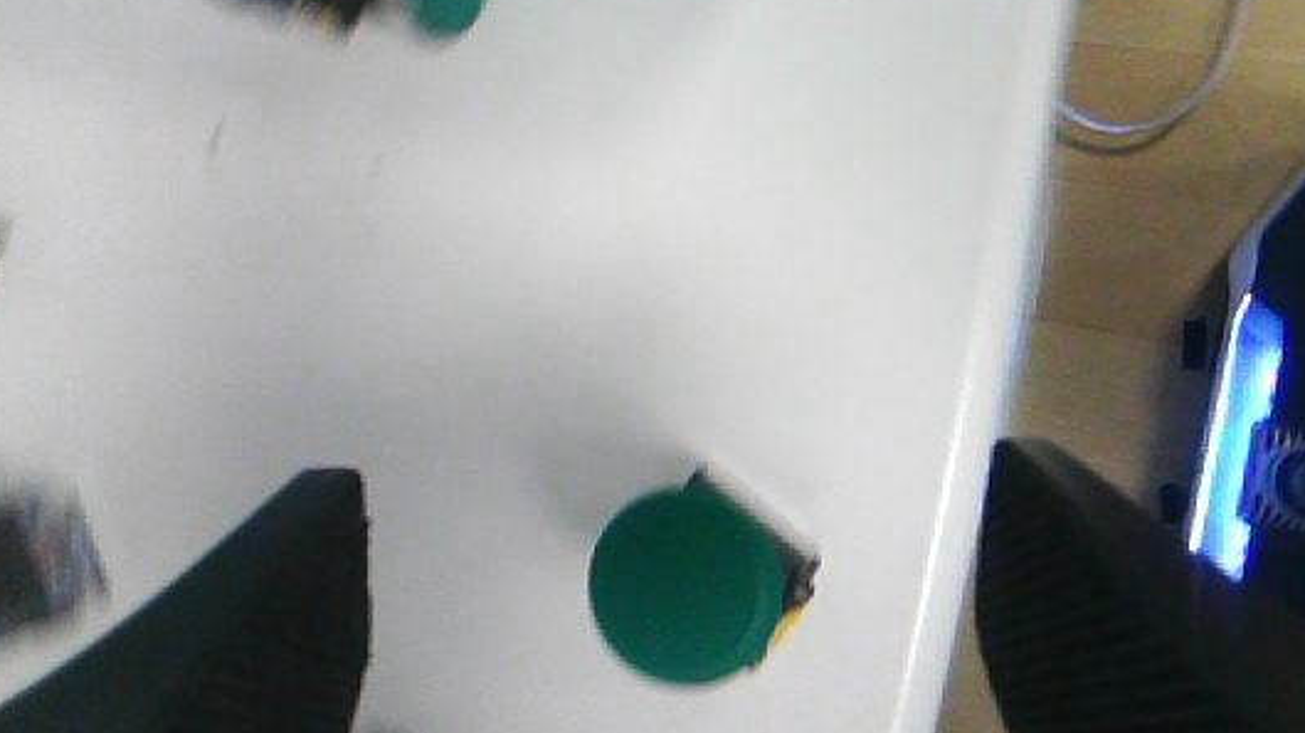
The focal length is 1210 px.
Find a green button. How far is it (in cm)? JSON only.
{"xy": [687, 568], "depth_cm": 23.4}
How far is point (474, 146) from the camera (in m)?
0.340
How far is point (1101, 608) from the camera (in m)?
0.091
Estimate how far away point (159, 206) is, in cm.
35.7
